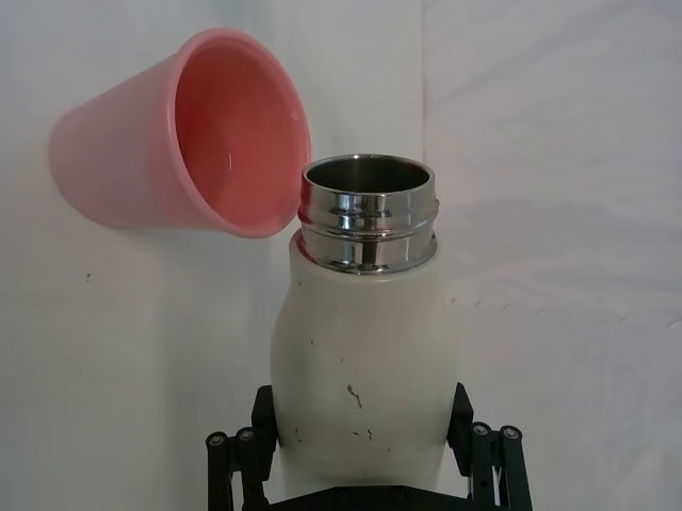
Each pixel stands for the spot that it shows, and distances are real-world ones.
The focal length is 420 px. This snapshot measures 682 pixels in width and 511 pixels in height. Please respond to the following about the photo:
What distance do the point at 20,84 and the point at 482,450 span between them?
21.2cm

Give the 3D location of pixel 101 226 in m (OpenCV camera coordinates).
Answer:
(-0.104, -0.016, 0.179)

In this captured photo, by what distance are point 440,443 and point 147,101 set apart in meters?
0.15

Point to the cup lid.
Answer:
(180,133)

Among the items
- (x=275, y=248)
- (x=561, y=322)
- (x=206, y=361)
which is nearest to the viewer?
(x=206, y=361)

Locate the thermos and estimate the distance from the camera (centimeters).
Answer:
(362, 350), 12.5 centimeters

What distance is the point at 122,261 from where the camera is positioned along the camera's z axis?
0.612 ft

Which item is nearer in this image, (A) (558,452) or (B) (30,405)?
(B) (30,405)

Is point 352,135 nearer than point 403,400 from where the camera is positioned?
No

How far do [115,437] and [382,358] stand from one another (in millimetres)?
134

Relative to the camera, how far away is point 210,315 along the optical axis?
23.0cm

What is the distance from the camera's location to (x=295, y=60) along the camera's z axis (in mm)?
303

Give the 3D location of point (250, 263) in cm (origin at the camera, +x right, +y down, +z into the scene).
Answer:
(-5.7, 0.1, 25.8)

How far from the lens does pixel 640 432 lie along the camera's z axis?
41.6 centimetres

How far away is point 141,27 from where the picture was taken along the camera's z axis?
197 mm

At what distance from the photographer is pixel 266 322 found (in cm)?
27.0

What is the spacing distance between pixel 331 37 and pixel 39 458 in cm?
34.0

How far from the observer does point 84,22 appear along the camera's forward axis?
174mm

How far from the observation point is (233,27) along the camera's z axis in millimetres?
250
